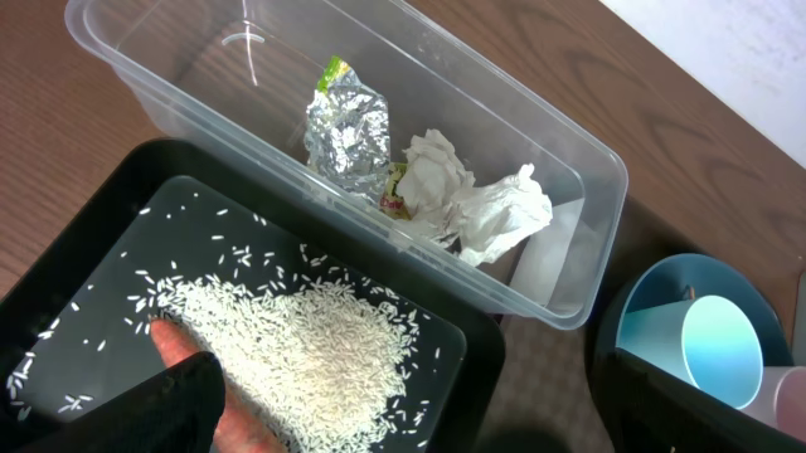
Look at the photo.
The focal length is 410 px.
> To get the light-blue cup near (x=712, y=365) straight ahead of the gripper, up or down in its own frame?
To aim directly at the light-blue cup near (x=712, y=365), the end effector must shift, in its own frame, down.
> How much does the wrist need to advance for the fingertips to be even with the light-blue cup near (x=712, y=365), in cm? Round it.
In the gripper's forward direction, the gap from the tips to the light-blue cup near (x=712, y=365) measures 16 centimetres.
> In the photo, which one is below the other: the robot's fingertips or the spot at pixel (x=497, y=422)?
In the photo, the spot at pixel (x=497, y=422) is below the robot's fingertips.
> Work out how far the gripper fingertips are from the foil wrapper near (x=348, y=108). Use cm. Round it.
The distance from the fingertips to the foil wrapper near (x=348, y=108) is 23 centimetres.
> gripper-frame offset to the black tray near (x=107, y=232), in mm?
Measured from the fingertips in the tool frame, the black tray near (x=107, y=232) lies 180 millimetres left, 38 millimetres down and 147 millimetres forward.
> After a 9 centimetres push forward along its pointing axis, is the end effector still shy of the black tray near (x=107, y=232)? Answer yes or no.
yes
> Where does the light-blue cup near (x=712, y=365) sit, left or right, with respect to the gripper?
Measured against the claw, the light-blue cup near (x=712, y=365) lies right.
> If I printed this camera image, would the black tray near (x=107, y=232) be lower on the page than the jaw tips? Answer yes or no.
No.
